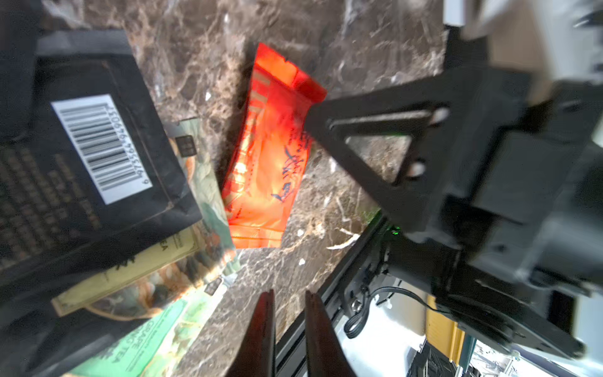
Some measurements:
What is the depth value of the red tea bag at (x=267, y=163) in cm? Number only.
12.4
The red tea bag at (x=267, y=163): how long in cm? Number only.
10.6
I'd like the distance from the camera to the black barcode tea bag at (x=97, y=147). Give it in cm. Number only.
7.8
